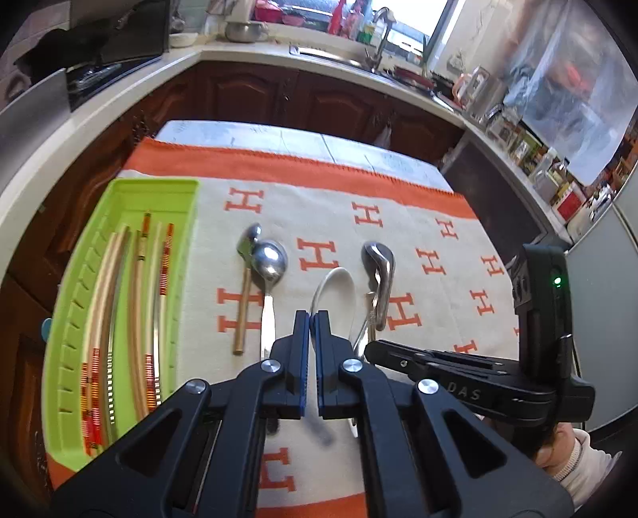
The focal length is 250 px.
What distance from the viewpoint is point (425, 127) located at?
34.05 inches

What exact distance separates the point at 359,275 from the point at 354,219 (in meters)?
0.093

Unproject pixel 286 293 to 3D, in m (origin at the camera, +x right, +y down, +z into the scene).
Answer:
(-0.026, 0.043, 0.243)

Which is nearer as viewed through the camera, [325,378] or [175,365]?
[325,378]

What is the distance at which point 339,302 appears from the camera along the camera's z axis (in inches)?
8.54

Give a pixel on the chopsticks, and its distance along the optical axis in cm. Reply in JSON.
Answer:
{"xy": [107, 287], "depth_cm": 17.8}

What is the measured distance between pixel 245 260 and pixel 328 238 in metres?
0.109

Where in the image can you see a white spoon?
(335, 290)

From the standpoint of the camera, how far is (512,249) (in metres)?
0.635

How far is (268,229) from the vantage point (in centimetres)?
28.8

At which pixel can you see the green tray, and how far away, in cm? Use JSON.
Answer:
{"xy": [132, 187], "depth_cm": 22.3}

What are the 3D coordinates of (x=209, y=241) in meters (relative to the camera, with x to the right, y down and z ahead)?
(-0.114, -0.011, 0.254)

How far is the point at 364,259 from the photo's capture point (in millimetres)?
299

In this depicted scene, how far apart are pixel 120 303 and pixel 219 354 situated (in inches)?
4.45

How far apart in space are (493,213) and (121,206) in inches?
40.43

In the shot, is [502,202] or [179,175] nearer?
[179,175]

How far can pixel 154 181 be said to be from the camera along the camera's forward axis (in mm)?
228

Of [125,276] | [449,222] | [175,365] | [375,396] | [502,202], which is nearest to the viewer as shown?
[375,396]

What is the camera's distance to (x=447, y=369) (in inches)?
4.28

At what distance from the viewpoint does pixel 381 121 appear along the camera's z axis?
847mm
